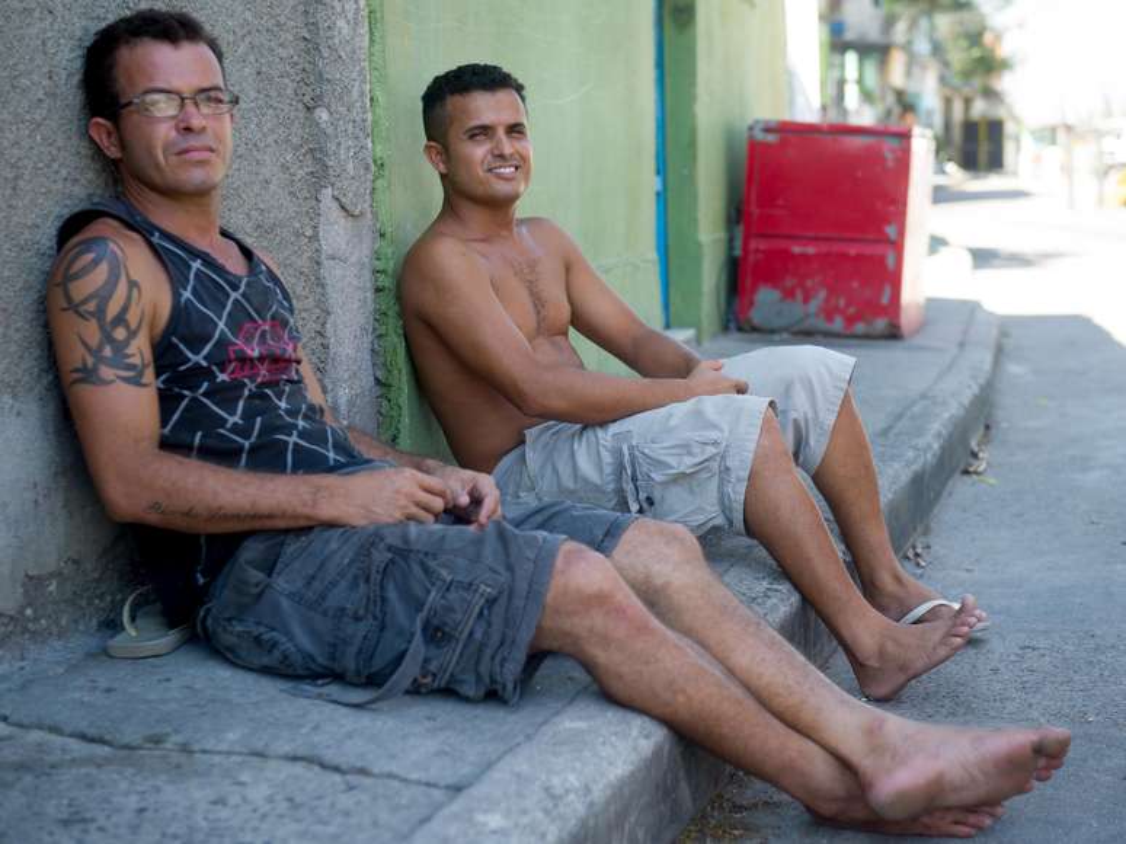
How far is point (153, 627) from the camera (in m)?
2.893
